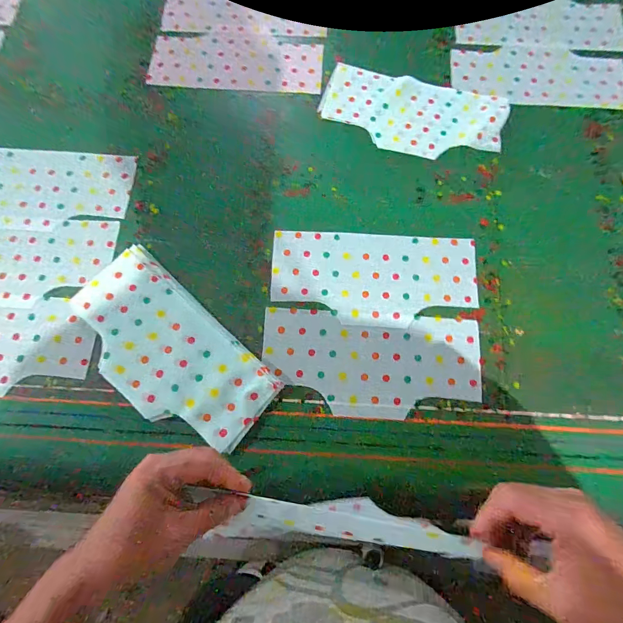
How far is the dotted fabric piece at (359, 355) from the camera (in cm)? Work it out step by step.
Endpoints: (262, 358), (481, 374)
Real size: about 28.5 cm
Size in the image = sqrt((481 - 262)^2 + (374 - 358)^2) = 220 px
Focal length: about 350 px
Depth = focal length * real size / size in the image = 350 * 28.5 / 220 = 45.3 cm
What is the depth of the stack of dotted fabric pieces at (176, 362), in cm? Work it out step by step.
Endpoints: (88, 282), (247, 433)
Real size: about 28.4 cm
Size in the image = sqrt((247 - 88)^2 + (433 - 282)^2) = 219 px
Depth = focal length * real size / size in the image = 350 * 28.4 / 219 = 45.4 cm
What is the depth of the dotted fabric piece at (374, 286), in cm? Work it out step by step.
Endpoints: (270, 274), (477, 286)
Real size: about 28.8 cm
Size in the image = sqrt((477 - 270)^2 + (286 - 274)^2) = 207 px
Depth = focal length * real size / size in the image = 350 * 28.8 / 207 = 48.7 cm
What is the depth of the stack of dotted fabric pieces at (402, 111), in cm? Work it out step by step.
Endpoints: (321, 97), (501, 139)
Real size: about 29.3 cm
Size in the image = sqrt((501 - 321)^2 + (139 - 97)^2) = 185 px
Depth = focal length * real size / size in the image = 350 * 29.3 / 185 = 55.4 cm
